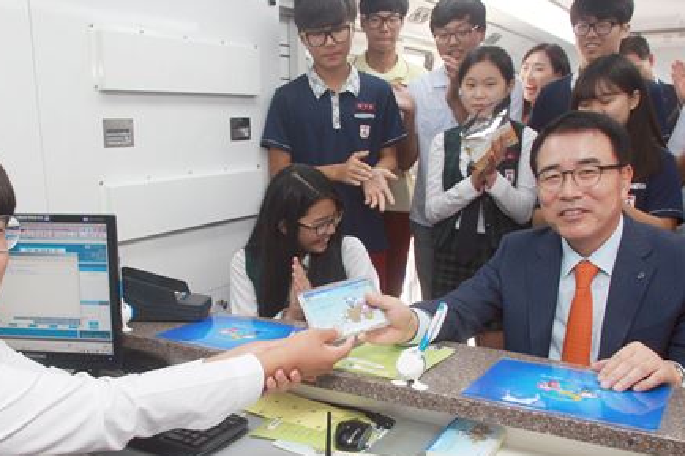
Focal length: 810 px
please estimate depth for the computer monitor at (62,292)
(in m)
Approx. 1.44 m

